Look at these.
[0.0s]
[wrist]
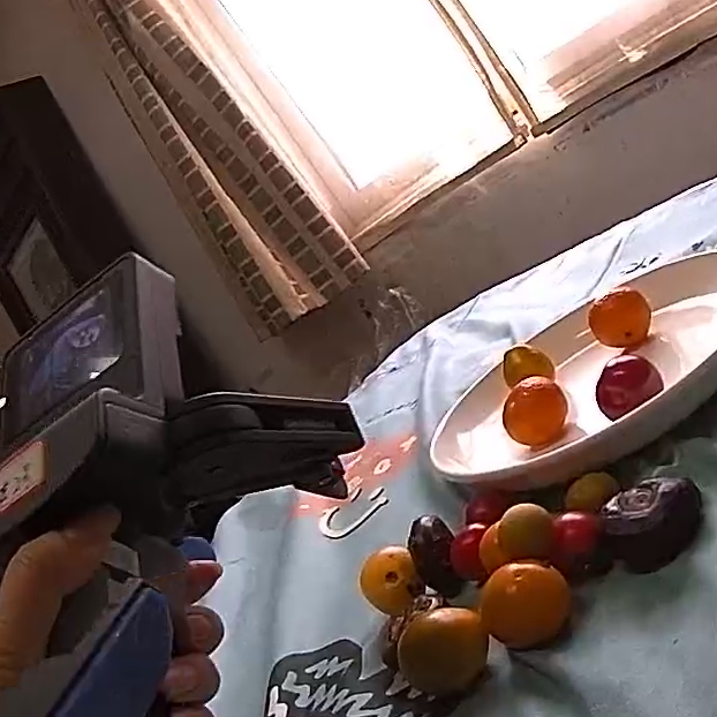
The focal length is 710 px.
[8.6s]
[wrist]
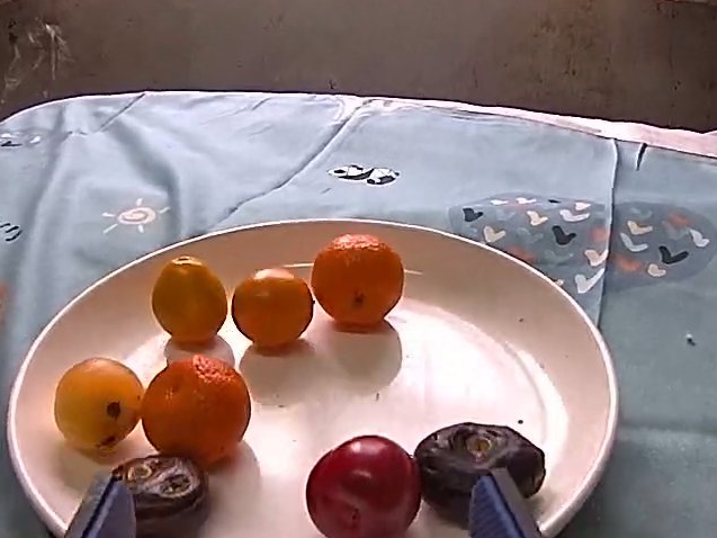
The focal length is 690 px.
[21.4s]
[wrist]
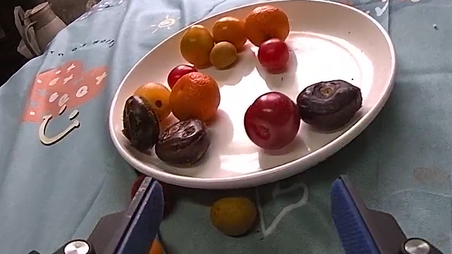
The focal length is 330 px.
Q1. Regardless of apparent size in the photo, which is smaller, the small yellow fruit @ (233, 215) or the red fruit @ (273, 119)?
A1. the small yellow fruit

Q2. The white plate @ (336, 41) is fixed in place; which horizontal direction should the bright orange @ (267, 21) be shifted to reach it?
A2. right

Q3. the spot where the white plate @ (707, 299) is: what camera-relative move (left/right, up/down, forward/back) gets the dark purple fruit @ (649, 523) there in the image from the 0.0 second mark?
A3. 100 mm right, then 119 mm up, then 198 mm forward

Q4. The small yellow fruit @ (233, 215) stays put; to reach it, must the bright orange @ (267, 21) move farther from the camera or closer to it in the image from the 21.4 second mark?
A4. closer

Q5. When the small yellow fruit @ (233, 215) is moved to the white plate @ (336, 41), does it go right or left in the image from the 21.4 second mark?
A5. right

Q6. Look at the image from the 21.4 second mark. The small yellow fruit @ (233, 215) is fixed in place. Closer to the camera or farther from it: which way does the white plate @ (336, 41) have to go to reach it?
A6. closer

